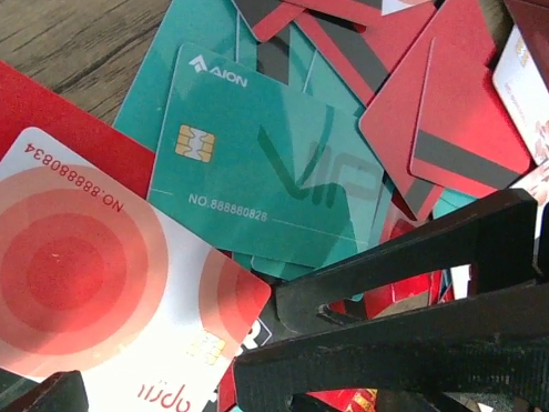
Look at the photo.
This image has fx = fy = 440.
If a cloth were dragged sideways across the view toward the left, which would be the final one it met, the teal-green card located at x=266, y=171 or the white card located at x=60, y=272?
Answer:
the white card
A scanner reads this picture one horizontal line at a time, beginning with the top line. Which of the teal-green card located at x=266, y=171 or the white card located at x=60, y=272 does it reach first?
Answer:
the teal-green card
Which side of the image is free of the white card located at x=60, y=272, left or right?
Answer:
right
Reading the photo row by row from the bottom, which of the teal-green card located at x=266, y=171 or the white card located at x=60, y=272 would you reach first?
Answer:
the white card
